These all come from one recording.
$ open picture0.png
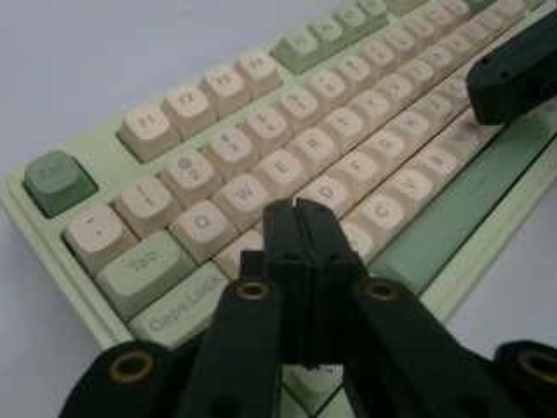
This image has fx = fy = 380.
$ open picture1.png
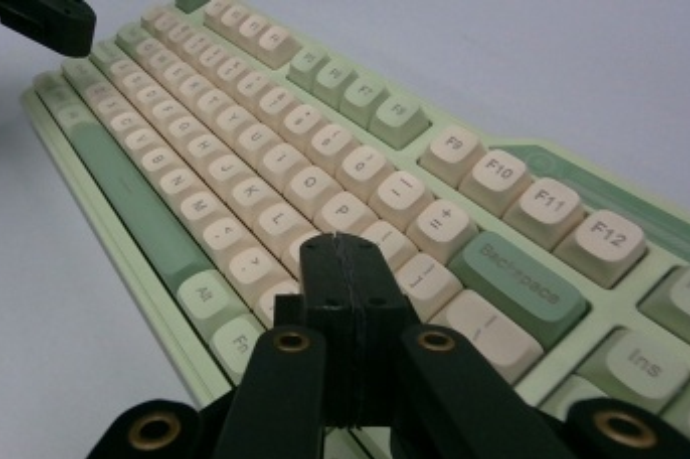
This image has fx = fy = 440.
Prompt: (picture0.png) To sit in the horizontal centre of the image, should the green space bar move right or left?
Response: left

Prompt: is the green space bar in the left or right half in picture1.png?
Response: left

